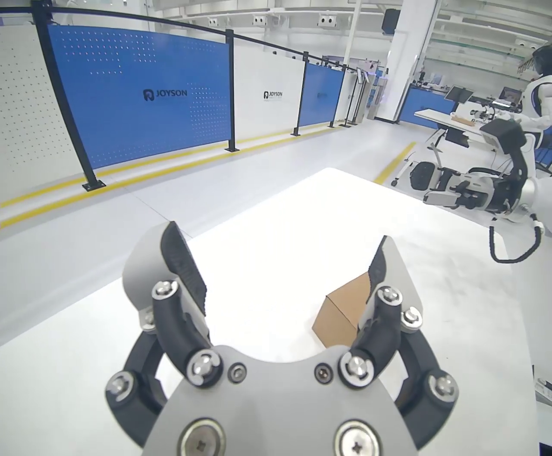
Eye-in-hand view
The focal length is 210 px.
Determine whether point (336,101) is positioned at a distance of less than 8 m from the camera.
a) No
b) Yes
b)
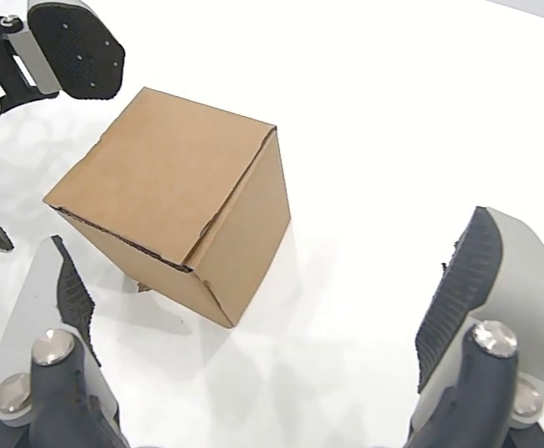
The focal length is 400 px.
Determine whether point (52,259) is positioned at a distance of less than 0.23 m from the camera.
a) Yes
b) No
a)
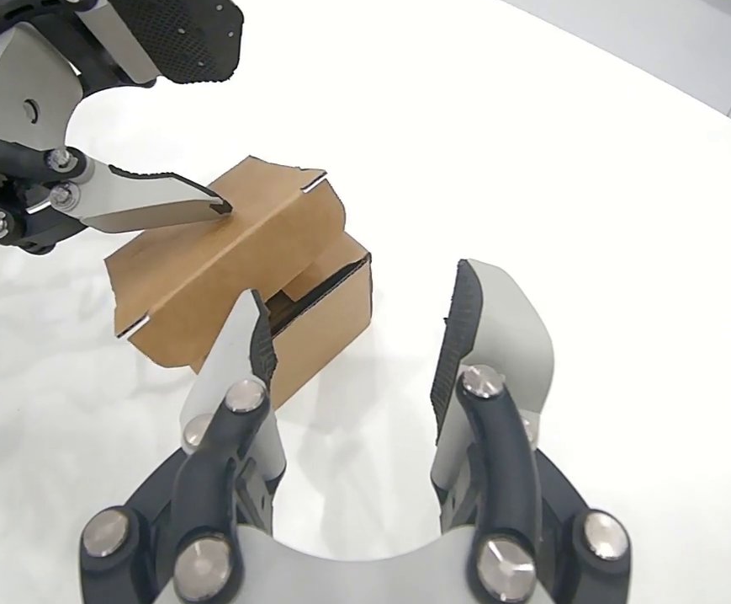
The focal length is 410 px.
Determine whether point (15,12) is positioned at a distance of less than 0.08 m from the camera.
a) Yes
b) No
b)
